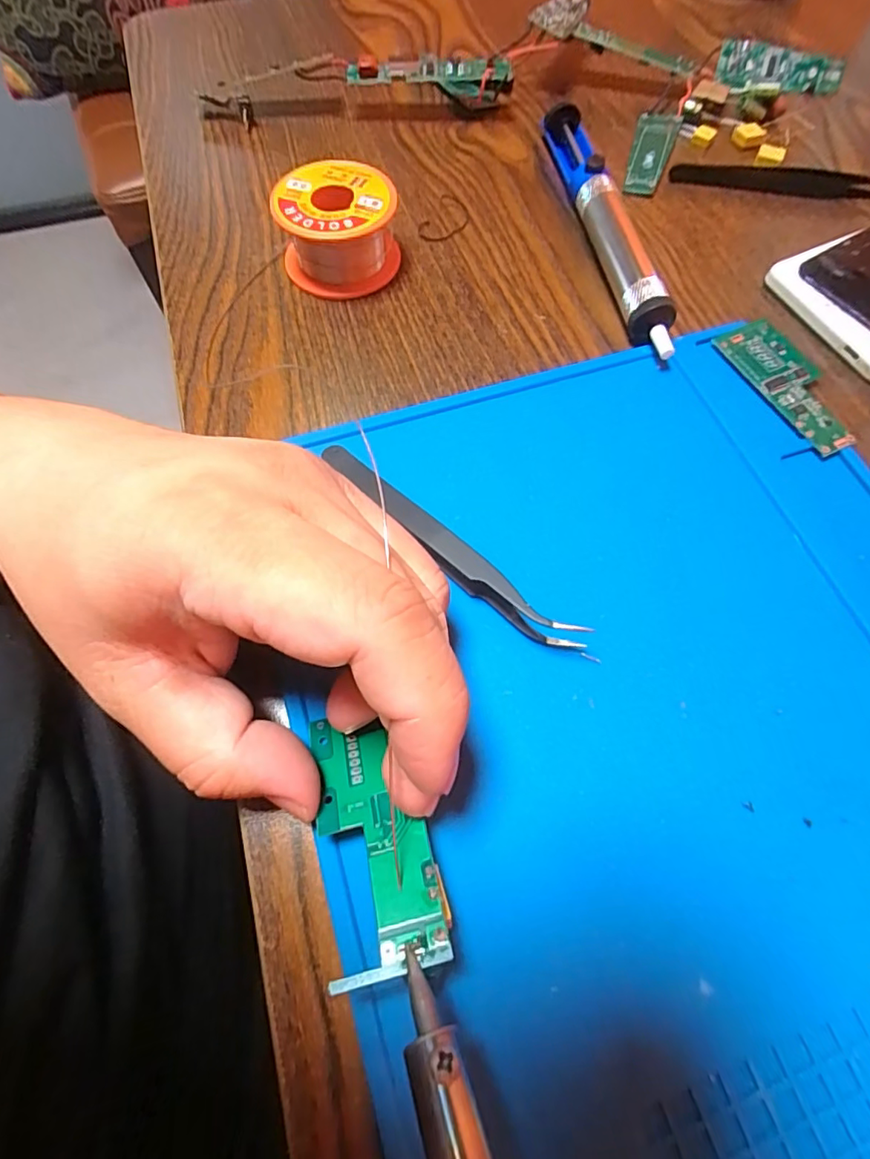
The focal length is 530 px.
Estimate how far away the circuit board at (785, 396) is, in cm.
22.0
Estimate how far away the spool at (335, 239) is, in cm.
24.2
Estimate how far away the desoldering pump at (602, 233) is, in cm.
25.5
